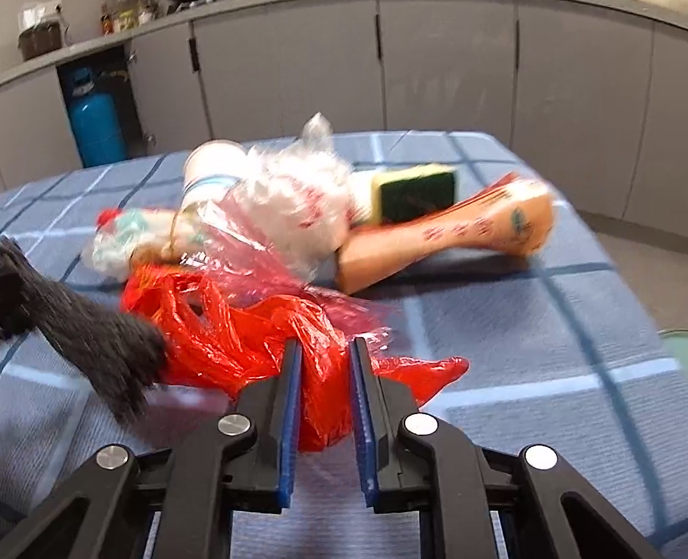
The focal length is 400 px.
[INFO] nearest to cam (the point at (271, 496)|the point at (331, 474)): the point at (271, 496)
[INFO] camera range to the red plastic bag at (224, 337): 14.3 centimetres
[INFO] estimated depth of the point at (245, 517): 15.2 centimetres
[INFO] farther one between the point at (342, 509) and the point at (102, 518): the point at (342, 509)
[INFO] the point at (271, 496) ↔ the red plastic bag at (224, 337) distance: 8.6 centimetres
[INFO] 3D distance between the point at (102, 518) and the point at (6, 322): 15.3 centimetres
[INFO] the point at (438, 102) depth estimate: 112.8 centimetres
